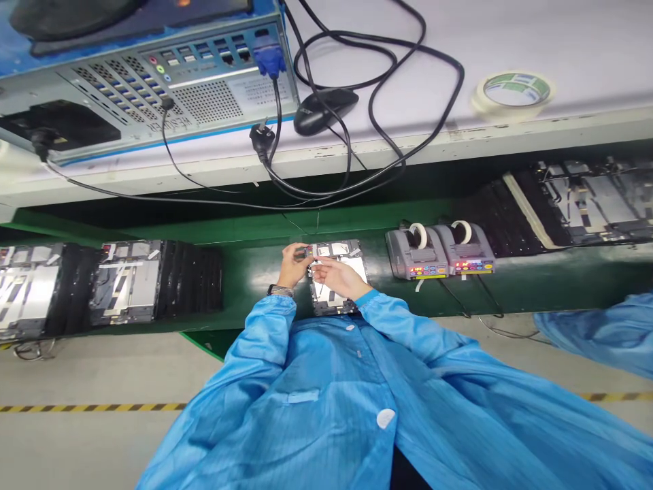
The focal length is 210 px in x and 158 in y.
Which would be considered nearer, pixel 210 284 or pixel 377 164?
pixel 377 164

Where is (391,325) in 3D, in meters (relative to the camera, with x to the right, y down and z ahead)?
(0.118, 0.193, 0.392)

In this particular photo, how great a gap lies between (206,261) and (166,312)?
0.226 metres

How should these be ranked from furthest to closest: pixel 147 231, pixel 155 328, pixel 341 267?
pixel 147 231
pixel 155 328
pixel 341 267

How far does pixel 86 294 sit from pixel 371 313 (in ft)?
2.047

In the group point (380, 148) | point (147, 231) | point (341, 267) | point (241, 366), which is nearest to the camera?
point (380, 148)

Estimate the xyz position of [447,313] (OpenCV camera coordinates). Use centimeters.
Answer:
(37.4, 27.9, 67.3)

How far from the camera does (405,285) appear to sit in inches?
26.74

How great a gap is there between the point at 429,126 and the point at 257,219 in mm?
597

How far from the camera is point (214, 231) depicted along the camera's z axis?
2.387ft

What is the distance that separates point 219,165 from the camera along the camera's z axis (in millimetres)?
323

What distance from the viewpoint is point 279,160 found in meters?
0.320

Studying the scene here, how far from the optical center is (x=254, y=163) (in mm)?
321

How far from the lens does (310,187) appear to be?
0.358m

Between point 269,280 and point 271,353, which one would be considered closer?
point 271,353

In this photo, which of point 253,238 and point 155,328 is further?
point 253,238

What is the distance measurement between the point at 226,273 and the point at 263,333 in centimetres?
39.5

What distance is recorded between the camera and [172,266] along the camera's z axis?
19.58 inches

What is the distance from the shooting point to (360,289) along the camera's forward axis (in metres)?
0.446

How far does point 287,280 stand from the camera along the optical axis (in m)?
0.500

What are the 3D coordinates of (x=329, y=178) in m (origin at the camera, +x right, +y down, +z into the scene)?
(0.004, -0.142, 0.349)

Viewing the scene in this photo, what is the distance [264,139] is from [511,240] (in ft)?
2.047

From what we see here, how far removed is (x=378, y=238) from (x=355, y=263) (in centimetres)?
21.9
